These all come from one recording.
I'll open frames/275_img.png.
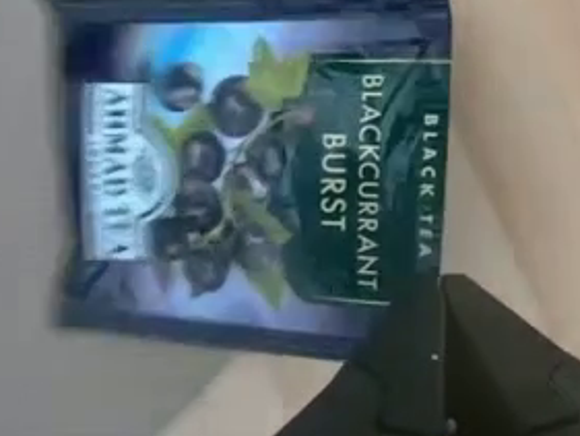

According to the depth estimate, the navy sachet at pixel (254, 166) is 12.3 centimeters from the camera.
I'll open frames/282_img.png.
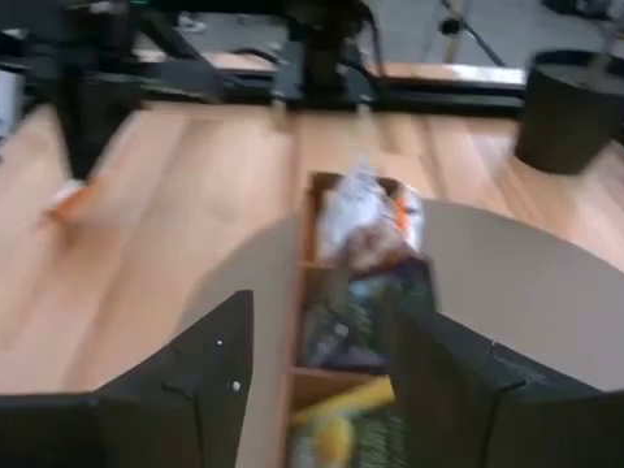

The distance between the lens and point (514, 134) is 53.4 centimeters.
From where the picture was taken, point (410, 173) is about 45.4 centimeters away.
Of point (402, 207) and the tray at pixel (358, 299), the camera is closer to the tray at pixel (358, 299).
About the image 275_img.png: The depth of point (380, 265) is 11.9 centimeters.
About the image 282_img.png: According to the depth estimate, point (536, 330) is 31.1 centimeters from the camera.
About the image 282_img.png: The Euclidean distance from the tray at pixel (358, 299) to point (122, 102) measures 21.0 centimeters.
